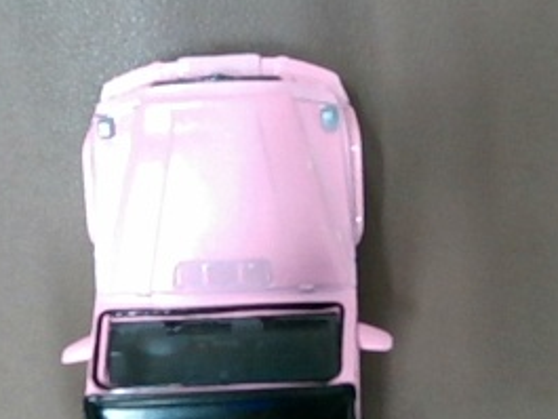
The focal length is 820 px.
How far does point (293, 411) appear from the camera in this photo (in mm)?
139

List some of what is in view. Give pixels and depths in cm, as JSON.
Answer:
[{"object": "pink hood", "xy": [226, 205], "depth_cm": 14.7}]

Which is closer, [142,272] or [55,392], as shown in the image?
[142,272]

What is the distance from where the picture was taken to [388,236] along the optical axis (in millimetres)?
168

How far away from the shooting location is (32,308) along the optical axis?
17.4cm

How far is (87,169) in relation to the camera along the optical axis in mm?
155

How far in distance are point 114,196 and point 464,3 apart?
0.251ft

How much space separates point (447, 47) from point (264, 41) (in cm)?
3.6

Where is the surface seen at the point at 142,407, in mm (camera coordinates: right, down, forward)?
(-23, 33, 138)

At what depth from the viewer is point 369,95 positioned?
0.531 ft

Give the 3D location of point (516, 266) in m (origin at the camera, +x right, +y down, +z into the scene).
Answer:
(0.049, 0.012, 0.168)

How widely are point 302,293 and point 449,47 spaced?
0.186 ft

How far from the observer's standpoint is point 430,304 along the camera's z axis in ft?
0.56

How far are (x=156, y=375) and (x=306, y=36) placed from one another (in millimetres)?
70

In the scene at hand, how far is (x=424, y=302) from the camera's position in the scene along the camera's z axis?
170mm

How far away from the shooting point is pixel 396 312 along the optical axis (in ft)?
0.56

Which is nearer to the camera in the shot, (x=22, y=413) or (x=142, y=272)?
(x=142, y=272)
